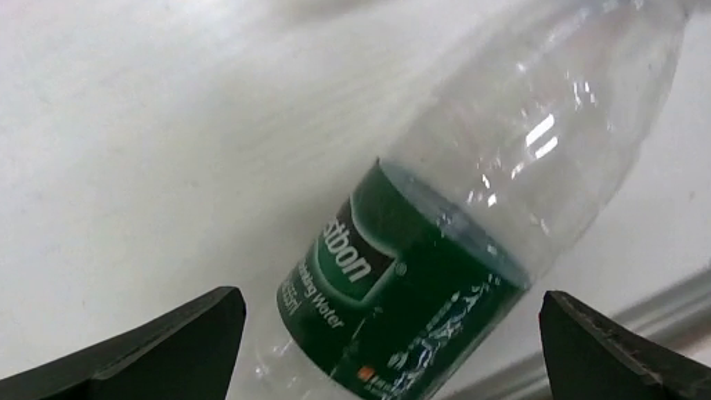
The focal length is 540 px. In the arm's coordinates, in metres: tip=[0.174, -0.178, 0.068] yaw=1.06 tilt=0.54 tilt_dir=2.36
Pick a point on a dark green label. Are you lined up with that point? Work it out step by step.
Dark green label: at (419, 278)
Spot straight below the gripper: (393, 301)
Gap right in the picture ≈ 0.006 m
Gap up in the picture ≈ 0.009 m
Picture right, in the arm's axes = (cos(yaw), sin(yaw)) = (cos(1.06), sin(1.06)) = (0.489, 0.872)
Picture up, in the arm's axes = (-sin(yaw), cos(yaw)) = (-0.872, 0.489)
Move = gap right × picture right + gap up × picture up = 0.006 × (0.489, 0.872) + 0.009 × (-0.872, 0.489) = (-0.005, 0.010) m
Goal = tip + move = (0.174, -0.178) + (-0.005, 0.010) = (0.169, -0.168) m
Length of the move = √((-0.005)² + 0.010²) = 0.011 m
Lined up (within 0.02 m)? 0.011 < 0.02, so yes
